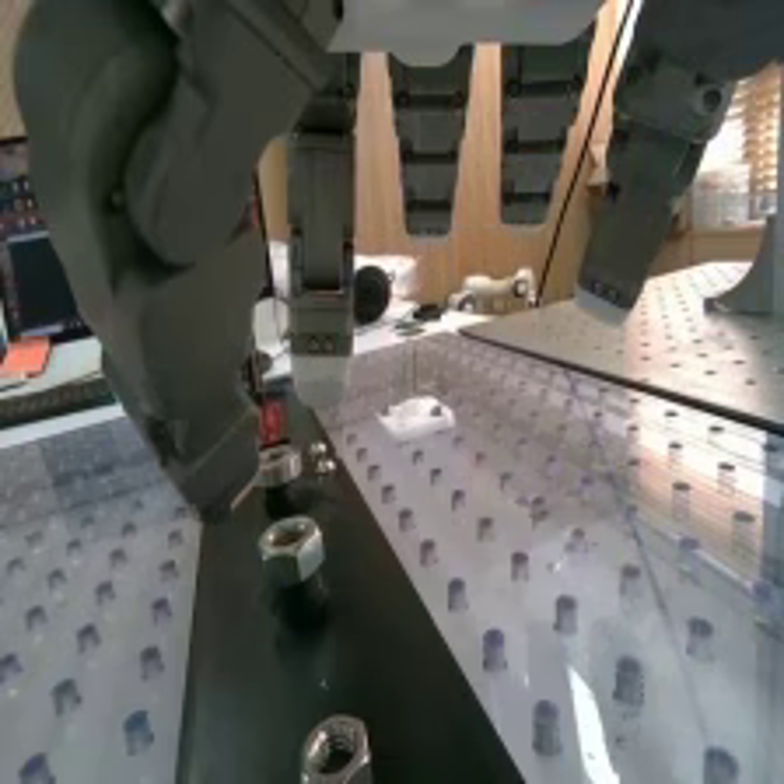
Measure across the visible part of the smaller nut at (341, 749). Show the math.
Real size ≈ 1.3 cm
Edge pixels: (302, 749), (369, 749)
Size in pixels = 369 - 302 = 67 px
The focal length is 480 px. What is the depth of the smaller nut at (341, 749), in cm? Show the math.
Depth = focal length × real size / size in pixels = 480 × 1.3 / 67 = 9.3 cm
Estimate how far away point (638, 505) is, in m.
0.183
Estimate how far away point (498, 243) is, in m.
3.067
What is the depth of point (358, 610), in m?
0.147
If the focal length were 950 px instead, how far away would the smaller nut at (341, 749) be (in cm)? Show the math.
Depth = focal length × real size / size in pixels = 950 × 1.3 / 67 = 18.4 cm
